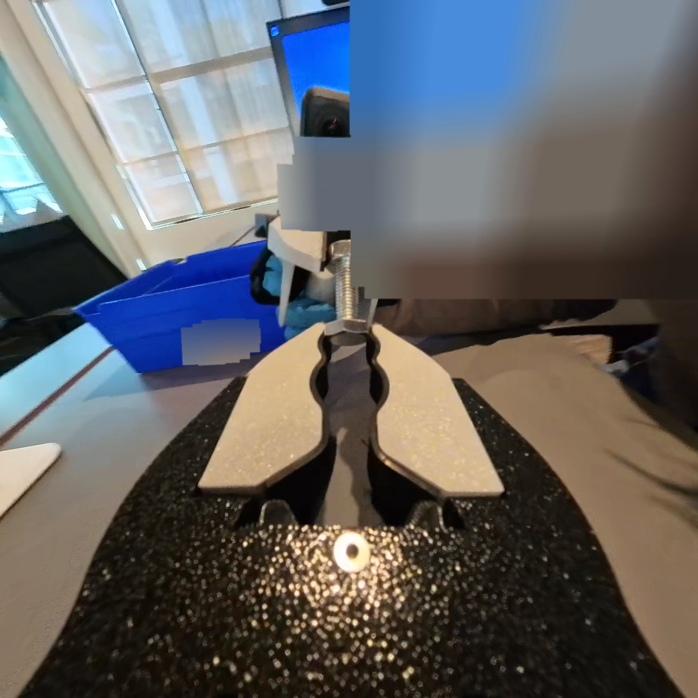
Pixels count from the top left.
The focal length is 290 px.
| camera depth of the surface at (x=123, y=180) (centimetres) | 348.1 |
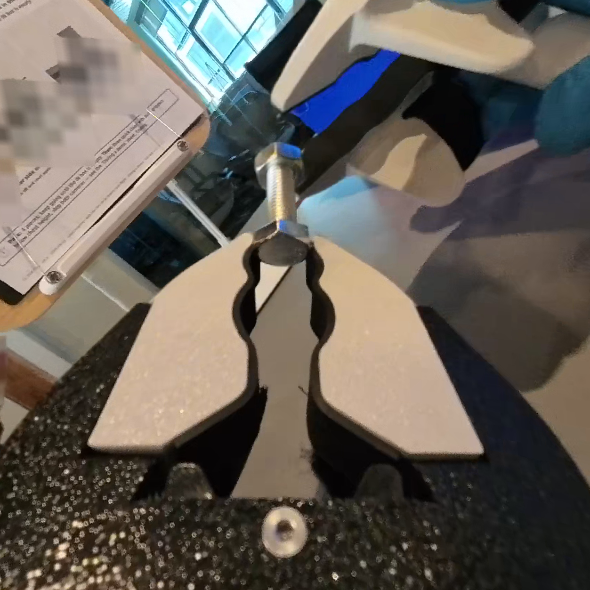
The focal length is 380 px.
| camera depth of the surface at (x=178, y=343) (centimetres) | 8.3 |
